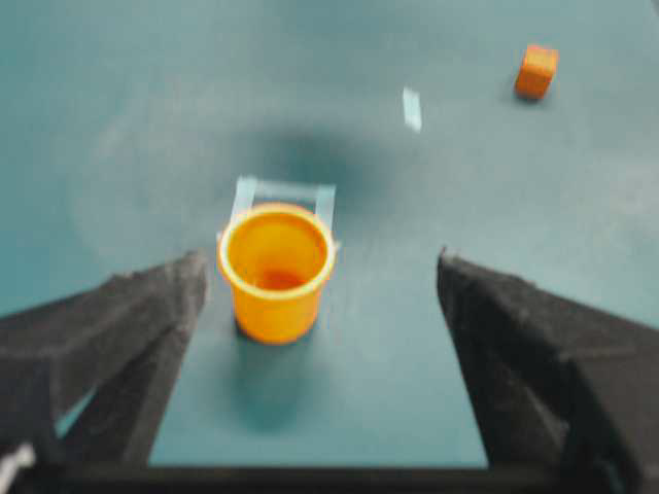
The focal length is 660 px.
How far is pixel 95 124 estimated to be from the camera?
461 millimetres

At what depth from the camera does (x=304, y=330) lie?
0.370 m

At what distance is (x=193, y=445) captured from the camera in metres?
0.329

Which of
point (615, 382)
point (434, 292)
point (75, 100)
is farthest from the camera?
point (75, 100)

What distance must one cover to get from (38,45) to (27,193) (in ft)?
0.507

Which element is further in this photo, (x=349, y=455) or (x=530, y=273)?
(x=530, y=273)

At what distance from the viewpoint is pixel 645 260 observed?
1.380ft

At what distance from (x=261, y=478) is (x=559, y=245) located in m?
0.386

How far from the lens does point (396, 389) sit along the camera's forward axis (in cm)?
35.5

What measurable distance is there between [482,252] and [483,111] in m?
0.139

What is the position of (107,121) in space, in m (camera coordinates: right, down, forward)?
(-0.149, -0.086, 0.463)

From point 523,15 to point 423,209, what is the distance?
25.7cm

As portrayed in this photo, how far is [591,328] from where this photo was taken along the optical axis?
0.314ft

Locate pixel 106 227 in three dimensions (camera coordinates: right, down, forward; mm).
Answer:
(-131, -9, 407)

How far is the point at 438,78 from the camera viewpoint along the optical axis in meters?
0.522

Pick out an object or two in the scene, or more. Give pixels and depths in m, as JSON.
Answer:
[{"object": "cup", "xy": [277, 271], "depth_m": 0.376}]

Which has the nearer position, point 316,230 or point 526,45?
point 316,230

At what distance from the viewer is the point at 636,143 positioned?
0.488 metres
